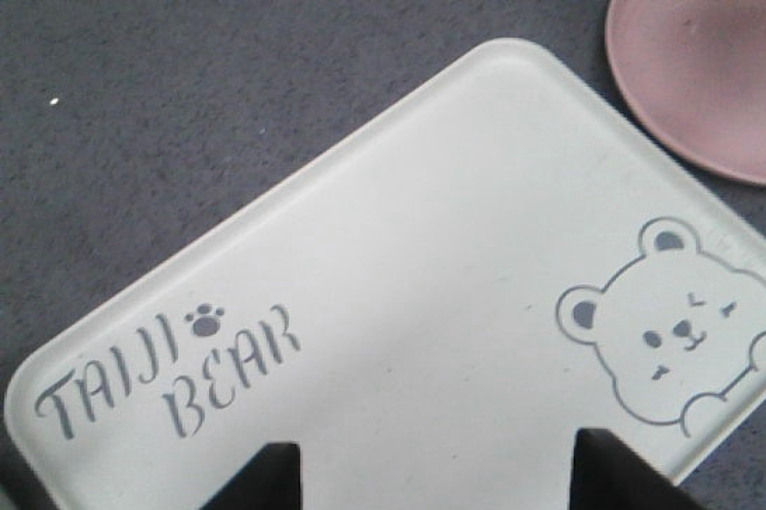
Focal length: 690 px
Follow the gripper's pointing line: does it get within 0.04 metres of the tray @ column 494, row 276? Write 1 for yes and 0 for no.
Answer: 0
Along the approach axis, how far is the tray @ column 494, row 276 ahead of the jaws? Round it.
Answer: 0.27 metres.
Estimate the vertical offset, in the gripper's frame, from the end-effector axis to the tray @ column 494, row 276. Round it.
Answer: Down: 0.06 metres.
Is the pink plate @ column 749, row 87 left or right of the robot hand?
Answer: Right.
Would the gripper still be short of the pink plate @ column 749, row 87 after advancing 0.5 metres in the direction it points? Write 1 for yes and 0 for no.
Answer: 0
